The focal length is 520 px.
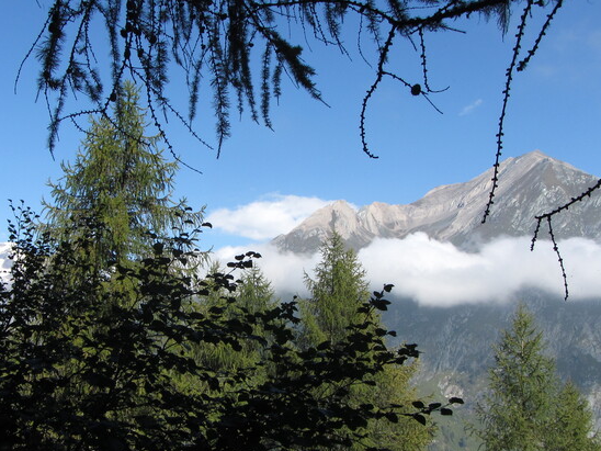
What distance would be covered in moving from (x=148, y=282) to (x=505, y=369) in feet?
56.4

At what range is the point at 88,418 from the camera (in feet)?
8.84

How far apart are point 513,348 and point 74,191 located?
15.5m

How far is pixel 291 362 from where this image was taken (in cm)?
351

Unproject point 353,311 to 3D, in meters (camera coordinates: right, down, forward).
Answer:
(1.35, 2.30, 13.98)

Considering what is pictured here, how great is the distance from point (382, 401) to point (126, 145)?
31.8 ft

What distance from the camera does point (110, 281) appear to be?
7424 mm

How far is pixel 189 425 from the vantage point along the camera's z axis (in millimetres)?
2679

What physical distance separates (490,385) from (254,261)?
16127mm

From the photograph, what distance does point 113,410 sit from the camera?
338cm

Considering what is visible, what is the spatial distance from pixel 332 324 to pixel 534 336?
912cm

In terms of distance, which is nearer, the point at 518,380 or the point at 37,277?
the point at 37,277

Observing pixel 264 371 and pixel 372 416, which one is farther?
pixel 264 371

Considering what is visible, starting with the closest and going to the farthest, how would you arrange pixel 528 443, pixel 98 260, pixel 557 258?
1. pixel 557 258
2. pixel 98 260
3. pixel 528 443

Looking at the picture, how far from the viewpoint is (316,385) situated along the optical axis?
284 cm

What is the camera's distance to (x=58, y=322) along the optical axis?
461 cm

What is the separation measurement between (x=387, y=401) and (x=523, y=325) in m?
7.64

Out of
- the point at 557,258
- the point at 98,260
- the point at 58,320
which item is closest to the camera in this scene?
the point at 557,258

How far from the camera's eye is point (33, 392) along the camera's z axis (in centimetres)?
310

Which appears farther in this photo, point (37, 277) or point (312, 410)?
point (37, 277)

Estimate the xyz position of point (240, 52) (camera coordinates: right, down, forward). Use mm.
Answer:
(-293, -817, 2481)

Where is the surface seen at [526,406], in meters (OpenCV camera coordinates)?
(7.27, 5.95, 17.79)

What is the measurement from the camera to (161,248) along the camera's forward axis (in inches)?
161
